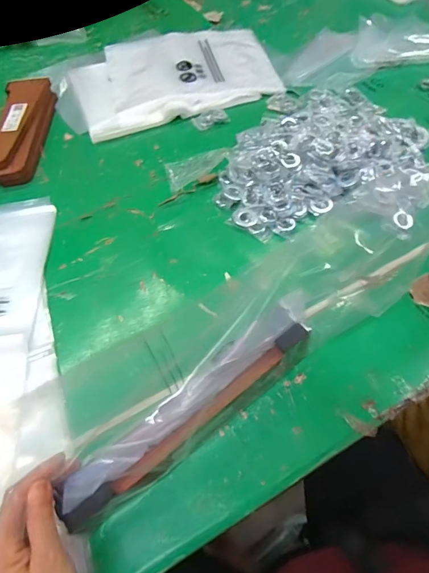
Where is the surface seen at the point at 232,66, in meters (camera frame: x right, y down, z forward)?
(0.038, -0.446, 0.781)

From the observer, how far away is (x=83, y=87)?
2.542 ft

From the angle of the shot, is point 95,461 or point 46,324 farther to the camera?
point 46,324

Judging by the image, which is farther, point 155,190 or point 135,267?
point 155,190

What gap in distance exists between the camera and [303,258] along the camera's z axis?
54.8 centimetres

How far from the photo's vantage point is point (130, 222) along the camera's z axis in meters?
0.60

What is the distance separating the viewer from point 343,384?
0.46 meters

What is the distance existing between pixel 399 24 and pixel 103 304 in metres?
0.88

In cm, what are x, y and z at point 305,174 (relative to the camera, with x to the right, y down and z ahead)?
(14.0, -17.3, 59.1)

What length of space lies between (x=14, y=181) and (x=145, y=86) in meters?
0.31

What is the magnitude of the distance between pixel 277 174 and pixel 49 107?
47.0 cm

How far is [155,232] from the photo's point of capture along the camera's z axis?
1.948 feet

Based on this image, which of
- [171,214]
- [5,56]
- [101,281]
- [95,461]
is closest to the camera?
[95,461]

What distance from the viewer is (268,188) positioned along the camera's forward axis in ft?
1.94

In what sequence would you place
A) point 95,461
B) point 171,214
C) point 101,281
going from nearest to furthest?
point 95,461 < point 101,281 < point 171,214

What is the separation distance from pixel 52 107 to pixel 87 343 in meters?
0.51

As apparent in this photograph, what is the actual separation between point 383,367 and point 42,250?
49.8cm

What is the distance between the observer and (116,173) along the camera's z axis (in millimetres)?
661

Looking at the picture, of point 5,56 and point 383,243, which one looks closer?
point 383,243

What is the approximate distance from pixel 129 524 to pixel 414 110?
82.8 centimetres

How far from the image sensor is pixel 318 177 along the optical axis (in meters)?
0.59

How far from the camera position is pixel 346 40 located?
79.4cm

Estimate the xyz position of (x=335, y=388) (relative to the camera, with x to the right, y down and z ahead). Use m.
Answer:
(0.145, 0.121, 0.460)
